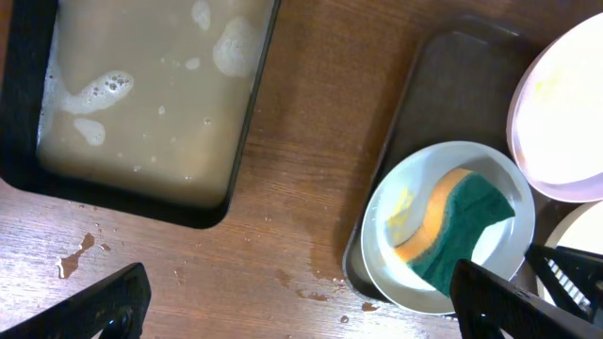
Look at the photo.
(1) Should a hand pushing the sponge toward the gripper rest on its left side, camera's view?
Solution: no
(2) Stitching this image onto the right end of a panorama, would the small black tray @ (474, 57) sit nearer the stitch line than the far edge?
Solution: no
